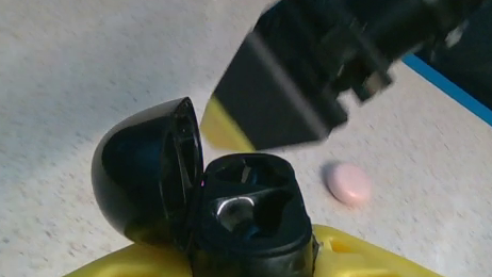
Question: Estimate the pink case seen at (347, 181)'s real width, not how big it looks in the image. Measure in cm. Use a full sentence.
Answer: The true width of the pink case seen at (347, 181) is 4.9 centimetres.

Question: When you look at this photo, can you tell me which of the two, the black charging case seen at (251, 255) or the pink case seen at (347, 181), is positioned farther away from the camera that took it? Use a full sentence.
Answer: Comparing how far the black charging case seen at (251, 255) and the pink case seen at (347, 181) are from the camera, the farther is the pink case.

